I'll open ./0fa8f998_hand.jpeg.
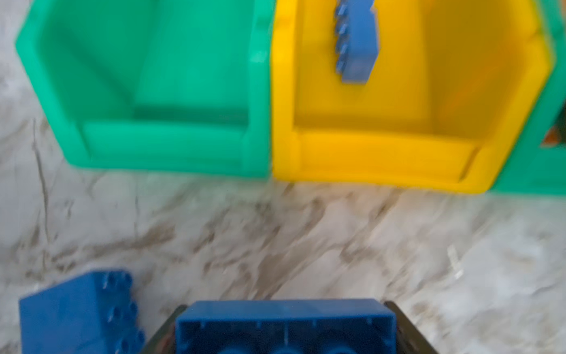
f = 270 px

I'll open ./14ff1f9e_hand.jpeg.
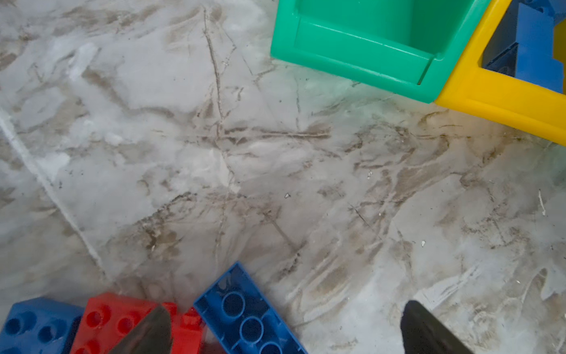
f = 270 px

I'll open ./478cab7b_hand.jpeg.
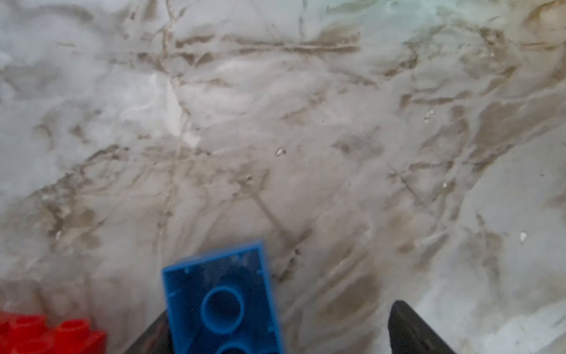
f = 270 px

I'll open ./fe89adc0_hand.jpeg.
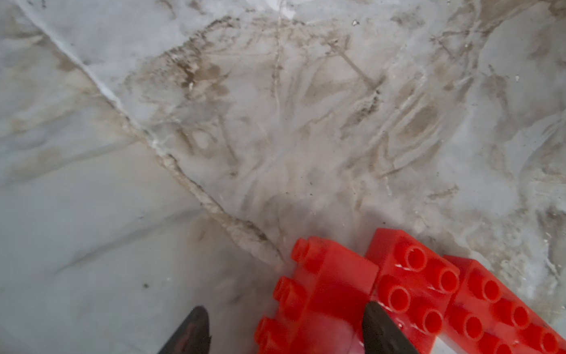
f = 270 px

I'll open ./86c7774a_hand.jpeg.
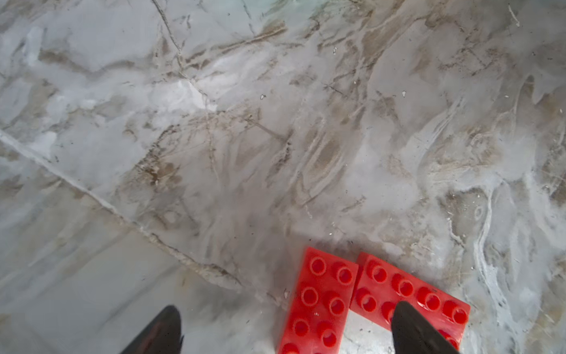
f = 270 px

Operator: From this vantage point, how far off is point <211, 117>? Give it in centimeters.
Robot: 19.2
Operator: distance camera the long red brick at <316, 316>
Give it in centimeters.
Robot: 15.7
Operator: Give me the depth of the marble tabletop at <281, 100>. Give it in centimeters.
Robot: 19.4
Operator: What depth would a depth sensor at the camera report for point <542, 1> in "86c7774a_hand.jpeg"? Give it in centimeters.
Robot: 20.8
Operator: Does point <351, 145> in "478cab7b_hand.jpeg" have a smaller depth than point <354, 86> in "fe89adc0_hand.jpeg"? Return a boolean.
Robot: true
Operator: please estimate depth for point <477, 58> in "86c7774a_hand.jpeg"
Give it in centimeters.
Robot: 20.1
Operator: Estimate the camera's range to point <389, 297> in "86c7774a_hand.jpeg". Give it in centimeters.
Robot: 15.9
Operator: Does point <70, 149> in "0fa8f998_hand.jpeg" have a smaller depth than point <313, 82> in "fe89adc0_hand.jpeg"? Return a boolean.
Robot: false
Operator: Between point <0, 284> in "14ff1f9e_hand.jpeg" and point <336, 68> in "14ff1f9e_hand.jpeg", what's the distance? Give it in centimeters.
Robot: 23.9
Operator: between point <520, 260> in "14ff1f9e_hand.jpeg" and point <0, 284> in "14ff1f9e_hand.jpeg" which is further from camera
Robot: point <520, 260> in "14ff1f9e_hand.jpeg"
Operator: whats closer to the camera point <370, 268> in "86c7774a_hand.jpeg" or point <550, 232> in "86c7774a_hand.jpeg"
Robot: point <370, 268> in "86c7774a_hand.jpeg"
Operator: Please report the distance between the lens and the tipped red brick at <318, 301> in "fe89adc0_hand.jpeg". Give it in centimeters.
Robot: 9.4
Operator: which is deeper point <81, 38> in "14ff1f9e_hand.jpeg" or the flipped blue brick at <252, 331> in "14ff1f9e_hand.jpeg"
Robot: point <81, 38> in "14ff1f9e_hand.jpeg"
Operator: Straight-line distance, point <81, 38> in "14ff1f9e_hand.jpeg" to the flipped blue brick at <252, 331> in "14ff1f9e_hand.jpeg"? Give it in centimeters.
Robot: 22.3
